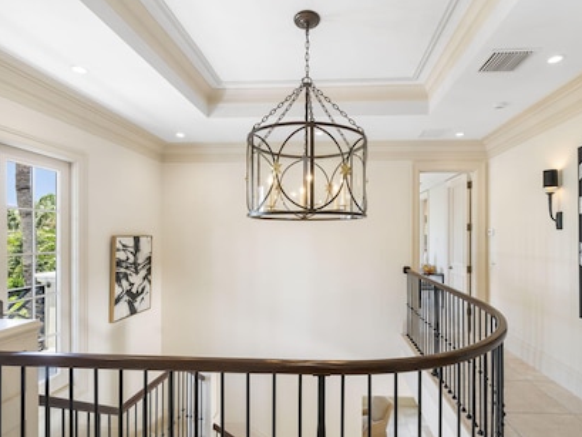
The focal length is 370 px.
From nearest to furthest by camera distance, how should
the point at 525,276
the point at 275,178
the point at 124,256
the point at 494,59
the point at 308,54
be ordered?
the point at 275,178
the point at 494,59
the point at 308,54
the point at 525,276
the point at 124,256

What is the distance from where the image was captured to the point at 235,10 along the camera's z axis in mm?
2626

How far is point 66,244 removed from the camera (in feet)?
11.7

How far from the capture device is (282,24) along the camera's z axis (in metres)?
2.75

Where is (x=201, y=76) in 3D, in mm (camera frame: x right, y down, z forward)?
(-826, -1334, 3610)

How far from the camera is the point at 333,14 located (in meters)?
2.61

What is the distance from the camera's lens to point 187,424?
4.53m

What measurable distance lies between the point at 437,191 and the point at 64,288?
7039 millimetres

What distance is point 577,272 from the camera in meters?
2.83

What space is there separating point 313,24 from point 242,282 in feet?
11.1

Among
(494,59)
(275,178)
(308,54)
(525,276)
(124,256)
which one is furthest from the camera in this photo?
(124,256)

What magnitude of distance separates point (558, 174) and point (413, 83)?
1583 mm

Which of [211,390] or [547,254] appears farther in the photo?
[211,390]

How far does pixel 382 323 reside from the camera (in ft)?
15.6

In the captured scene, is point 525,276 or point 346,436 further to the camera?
point 346,436

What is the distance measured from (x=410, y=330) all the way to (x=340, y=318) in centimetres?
91

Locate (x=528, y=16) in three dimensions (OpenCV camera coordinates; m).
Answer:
(1.35, -1.14, 2.03)

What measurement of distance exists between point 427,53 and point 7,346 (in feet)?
11.2

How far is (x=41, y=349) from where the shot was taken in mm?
3308

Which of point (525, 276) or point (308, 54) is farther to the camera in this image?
point (525, 276)

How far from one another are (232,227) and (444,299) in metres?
2.89

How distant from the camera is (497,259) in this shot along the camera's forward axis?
4.26 meters

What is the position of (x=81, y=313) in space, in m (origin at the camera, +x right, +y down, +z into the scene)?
(-1.97, 0.92, 3.62)
